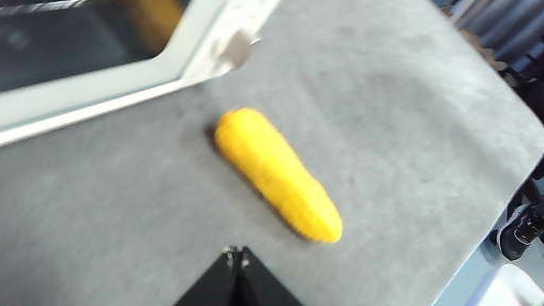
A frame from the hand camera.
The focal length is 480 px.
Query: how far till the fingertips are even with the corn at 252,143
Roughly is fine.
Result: 26 cm forward.
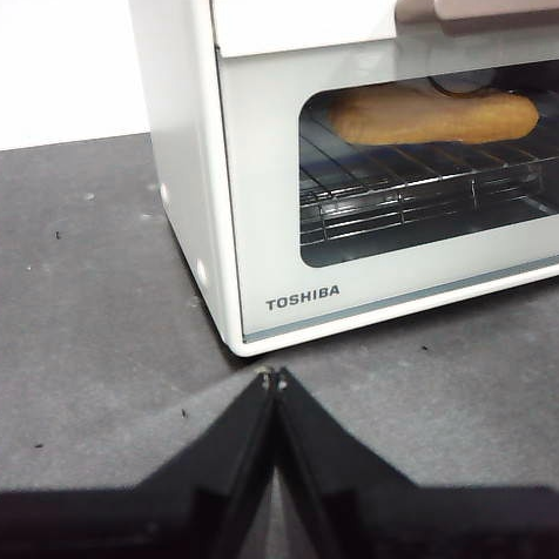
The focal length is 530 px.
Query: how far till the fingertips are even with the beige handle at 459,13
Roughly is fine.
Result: 11 cm forward.
